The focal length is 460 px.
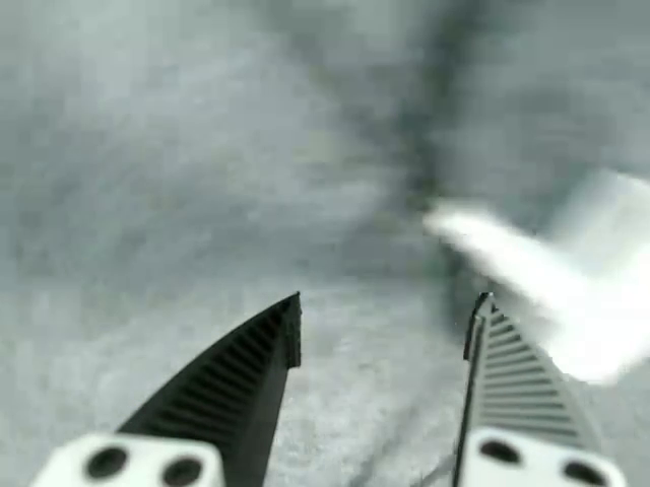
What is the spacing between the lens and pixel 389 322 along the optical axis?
140mm

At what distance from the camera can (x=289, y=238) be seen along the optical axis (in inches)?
5.16

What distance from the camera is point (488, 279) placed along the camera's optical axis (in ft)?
0.435

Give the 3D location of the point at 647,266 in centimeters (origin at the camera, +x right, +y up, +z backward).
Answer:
(9.0, -0.6, -12.8)

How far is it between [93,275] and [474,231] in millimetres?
113

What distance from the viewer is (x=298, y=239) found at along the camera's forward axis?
131 mm

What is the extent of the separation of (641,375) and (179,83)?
0.526ft

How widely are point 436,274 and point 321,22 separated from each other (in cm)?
7.4

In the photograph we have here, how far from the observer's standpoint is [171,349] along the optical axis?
0.148 metres

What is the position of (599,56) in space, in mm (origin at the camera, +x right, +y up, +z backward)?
(65, 45, -109)

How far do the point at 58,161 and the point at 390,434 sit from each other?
0.133 meters

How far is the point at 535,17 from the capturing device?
10.6 centimetres

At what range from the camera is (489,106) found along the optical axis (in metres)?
0.114

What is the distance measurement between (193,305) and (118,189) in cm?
4.0

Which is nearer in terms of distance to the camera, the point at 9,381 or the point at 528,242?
the point at 528,242

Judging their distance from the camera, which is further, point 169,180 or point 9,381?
point 9,381

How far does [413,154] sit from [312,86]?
0.031 meters

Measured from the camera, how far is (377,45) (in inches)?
4.35

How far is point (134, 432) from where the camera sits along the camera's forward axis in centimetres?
7.7

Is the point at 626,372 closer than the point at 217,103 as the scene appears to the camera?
No

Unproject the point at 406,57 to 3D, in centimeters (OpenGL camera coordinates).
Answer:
(2.0, 4.5, -11.1)
